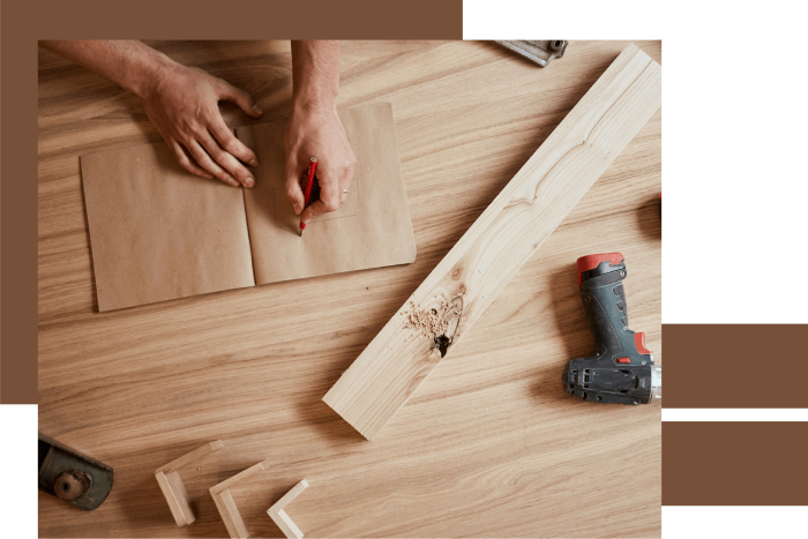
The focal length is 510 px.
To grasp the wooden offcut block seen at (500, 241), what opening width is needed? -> 81 mm.
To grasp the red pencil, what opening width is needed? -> 9 mm.
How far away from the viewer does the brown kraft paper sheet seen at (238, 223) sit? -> 671 mm.
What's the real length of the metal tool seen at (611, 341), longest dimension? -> 186 mm.
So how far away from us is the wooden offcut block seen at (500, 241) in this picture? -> 656 mm.
